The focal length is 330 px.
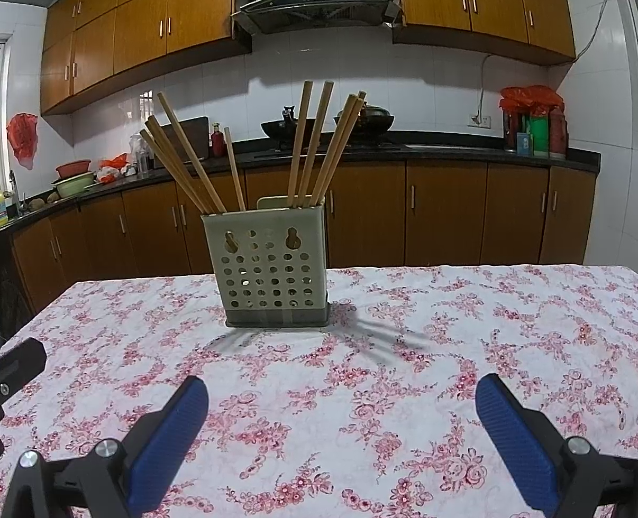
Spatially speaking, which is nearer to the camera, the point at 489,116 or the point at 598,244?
the point at 598,244

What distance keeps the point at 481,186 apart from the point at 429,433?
148.9 centimetres

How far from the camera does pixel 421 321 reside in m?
0.373

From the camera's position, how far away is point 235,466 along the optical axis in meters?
0.201

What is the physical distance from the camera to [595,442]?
0.525ft

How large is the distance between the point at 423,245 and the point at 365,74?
3.710 feet

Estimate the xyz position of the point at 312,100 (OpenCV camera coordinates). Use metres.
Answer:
(-0.051, -0.987, 1.855)

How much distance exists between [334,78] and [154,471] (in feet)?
6.906

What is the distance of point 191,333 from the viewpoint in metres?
0.380

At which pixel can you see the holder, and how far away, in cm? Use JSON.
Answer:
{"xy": [269, 275], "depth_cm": 36.0}

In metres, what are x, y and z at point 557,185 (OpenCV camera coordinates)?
(1.253, -0.428, 1.363)

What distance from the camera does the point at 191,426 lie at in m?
0.093

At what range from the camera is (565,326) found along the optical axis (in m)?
0.321

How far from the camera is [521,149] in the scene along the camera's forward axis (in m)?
1.585

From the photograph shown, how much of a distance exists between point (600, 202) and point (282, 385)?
1.968 meters

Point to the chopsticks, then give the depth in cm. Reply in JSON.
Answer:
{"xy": [316, 142], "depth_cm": 28.0}

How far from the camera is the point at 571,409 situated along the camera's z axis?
7.88 inches

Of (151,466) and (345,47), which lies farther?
(345,47)
